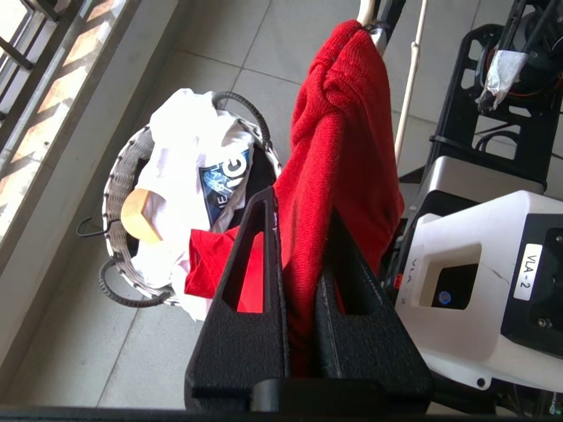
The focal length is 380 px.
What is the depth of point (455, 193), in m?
0.512
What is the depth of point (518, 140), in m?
0.541
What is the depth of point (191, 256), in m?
0.682
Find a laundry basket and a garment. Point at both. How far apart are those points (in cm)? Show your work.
Laundry basket: at (134, 154), depth ≈ 78.9 cm
Garment: at (194, 173), depth ≈ 72.2 cm
Difference in the image plane ≈ 14.4 cm
Depth difference = 78.9 − 72.2 = 6.7 cm
Distance = √(difference in the image plane² + depth difference²) = √(14.4² + 6.7²) = 15.9 cm
